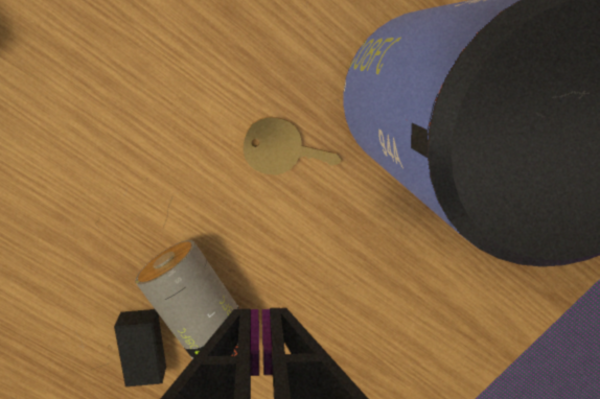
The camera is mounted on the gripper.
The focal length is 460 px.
<question>In the wrist-mounted camera's frame, is an up or a down shift needed to point at the key?</question>
<answer>up</answer>
<question>How far is the can displaced vertically from the end effector's aim, in the end effector frame (inches)? Roughly is fine. Just the number. Positive means down.</question>
<answer>-2</answer>
<question>How much does the wrist need to advance for the fingertips to be even with the key (inches)? Roughly is fine. Just the number.</question>
<answer>4</answer>
<question>Horizontal and vertical move so the jaws point at the spot at [66, 104] (inches)? Roughly is fine. Just the number. Positive means left and down.</question>
<answer>(+3, -2)</answer>
<question>Find the distance between the block at [140, 347] and the camera. [inches] Roughly is fine. Just the number.</question>
<answer>9</answer>
<question>tool tip to the battery, distance please
[inches] Roughly is fine. Just the number.</question>
<answer>4</answer>
